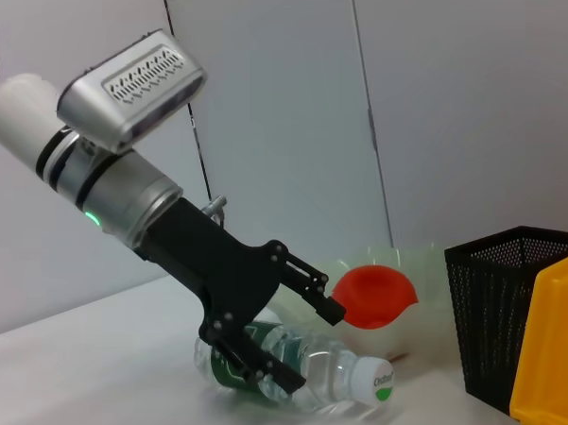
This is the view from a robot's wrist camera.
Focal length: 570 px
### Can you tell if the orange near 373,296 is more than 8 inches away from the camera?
Yes

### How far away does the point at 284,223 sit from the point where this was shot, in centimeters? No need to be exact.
About 83 centimeters

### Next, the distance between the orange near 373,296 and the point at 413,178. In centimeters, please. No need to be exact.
About 17 centimeters

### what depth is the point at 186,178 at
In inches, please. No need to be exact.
About 38 inches

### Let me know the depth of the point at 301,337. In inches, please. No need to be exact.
About 17 inches

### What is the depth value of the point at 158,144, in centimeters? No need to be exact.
About 93 centimeters

